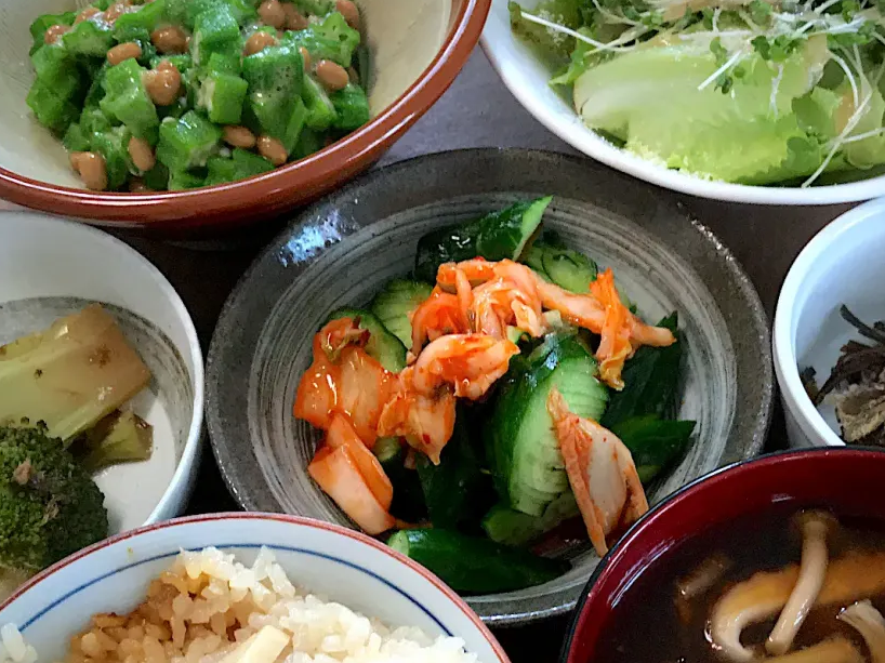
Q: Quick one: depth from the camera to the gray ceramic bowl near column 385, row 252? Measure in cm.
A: around 36.5 cm
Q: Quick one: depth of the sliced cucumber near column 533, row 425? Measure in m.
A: around 0.321 m
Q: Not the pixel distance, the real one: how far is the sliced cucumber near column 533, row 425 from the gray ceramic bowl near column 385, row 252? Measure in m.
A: around 0.074 m
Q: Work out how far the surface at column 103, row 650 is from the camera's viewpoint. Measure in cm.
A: around 28.4 cm
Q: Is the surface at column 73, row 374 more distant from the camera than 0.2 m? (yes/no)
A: yes
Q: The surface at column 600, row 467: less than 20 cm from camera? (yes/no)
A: no
